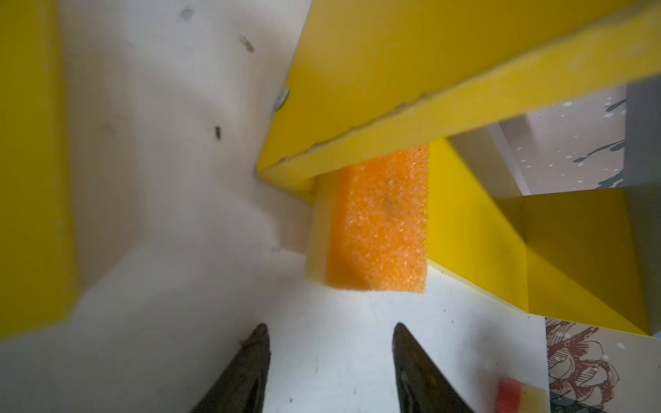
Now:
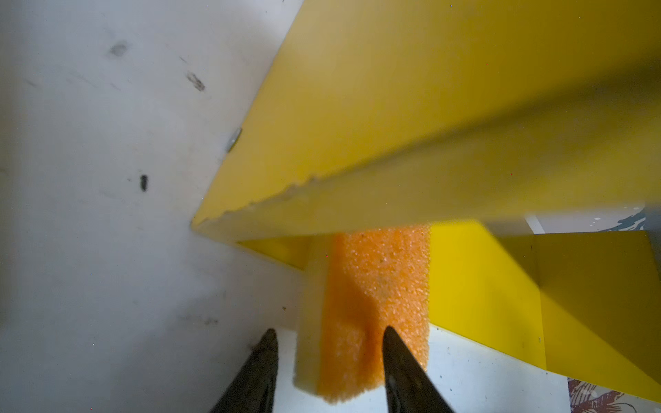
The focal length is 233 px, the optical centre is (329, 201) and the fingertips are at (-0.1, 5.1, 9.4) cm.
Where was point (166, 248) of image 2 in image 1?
[239, 189]
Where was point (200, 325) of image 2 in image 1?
[268, 251]
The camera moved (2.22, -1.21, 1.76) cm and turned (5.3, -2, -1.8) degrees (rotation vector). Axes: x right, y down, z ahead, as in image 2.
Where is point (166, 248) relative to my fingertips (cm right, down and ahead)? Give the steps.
Match in image 1: (239, 189)
Lens distortion: small
Corrected for the turn = (239, 189) rotated by (-5.3, 2, 1.8) degrees = (248, 208)
Parallax in x = 248 − 166 = 82 px
Pixels from centre = 248 − 329 = -81 px
Depth = (focal length × move right − pixels from centre × move ahead) ÷ parallax = (233 × 2.22 − (-81) × 1.76) ÷ 82 = (517.26 − (-142.56)) ÷ 82 = 659.82 ÷ 82 = 8.0 cm
Right of the camera = (x − centre x) × depth ÷ focal length = (166 − 329) × 8.0 ÷ 233 = -5.6 cm
Down from the camera = (y − centre y) × depth ÷ focal length = (248 − 201) × 8.0 ÷ 233 = 1.6 cm
From the fingertips = (right, down, depth) − fingertips = (-5.6, 1.6, 8.0) − (-0.1, 5.1, 9.4) = (-5.5, -3.5, -1.4) cm
Between the fingers? no
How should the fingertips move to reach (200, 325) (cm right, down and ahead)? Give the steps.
Match in image 1: (268, 251)
Lens distortion: small
Corrected for the turn = (268, 251) rotated by (-5.3, 2, 1.8) degrees = (273, 272)
Parallax in x = 273 − 200 = 73 px
Pixels from centre = 273 − 329 = -56 px
Depth = (focal length × move right − pixels from centre × move ahead) ÷ parallax = (233 × 2.22 − (-56) × 1.76) ÷ 73 = (517.26 − (-98.56)) ÷ 73 = 615.82 ÷ 73 = 8.4 cm
Right of the camera ≈ -4.7 cm
Down from the camera ≈ 4.2 cm
From the fingertips = (right, down, depth) − fingertips = (-4.7, 4.2, 8.4) − (-0.1, 5.1, 9.4) = (-4.6, -0.9, -1.0) cm
Between the fingers? maybe
